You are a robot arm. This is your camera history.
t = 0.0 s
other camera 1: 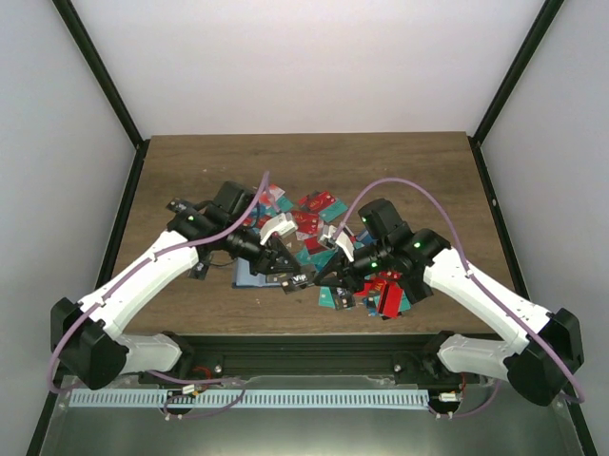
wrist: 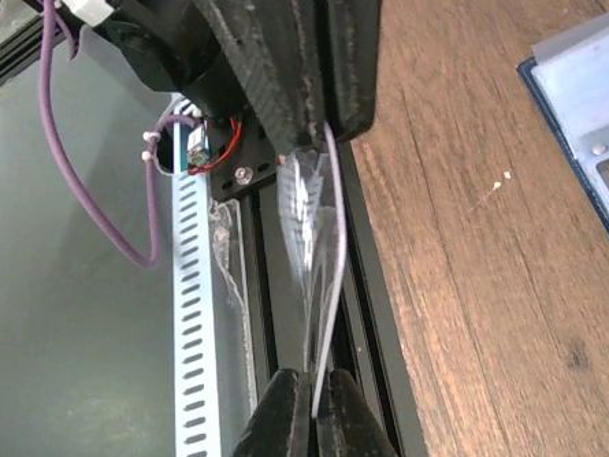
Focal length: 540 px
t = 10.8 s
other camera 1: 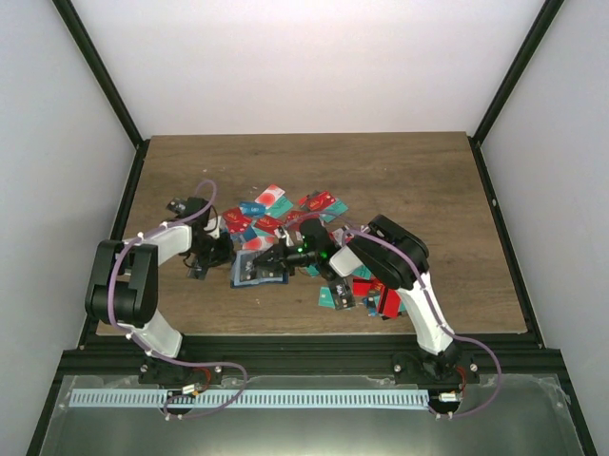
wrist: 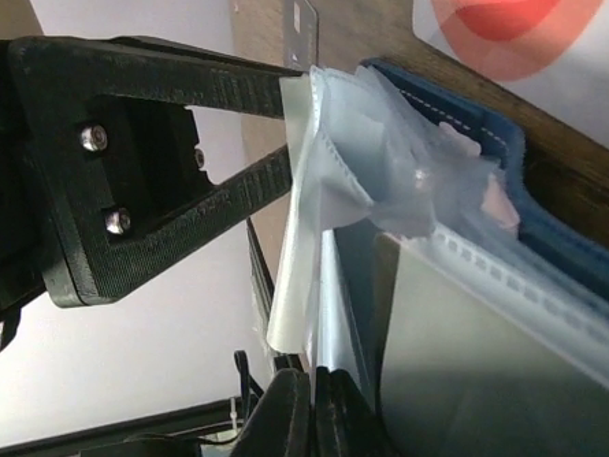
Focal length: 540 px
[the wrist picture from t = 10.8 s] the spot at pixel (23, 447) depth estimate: 692mm.
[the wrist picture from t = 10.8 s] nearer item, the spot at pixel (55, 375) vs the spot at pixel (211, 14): The spot at pixel (211, 14).
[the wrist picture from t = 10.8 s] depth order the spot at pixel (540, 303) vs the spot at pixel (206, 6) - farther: The spot at pixel (206, 6).
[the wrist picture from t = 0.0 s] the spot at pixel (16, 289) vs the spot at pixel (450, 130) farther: The spot at pixel (16, 289).
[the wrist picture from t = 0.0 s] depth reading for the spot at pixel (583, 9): 334mm.
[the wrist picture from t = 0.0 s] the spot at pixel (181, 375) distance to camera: 389mm.
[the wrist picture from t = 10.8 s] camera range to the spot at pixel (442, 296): 75mm.
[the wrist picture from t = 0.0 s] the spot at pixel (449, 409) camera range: 287mm.
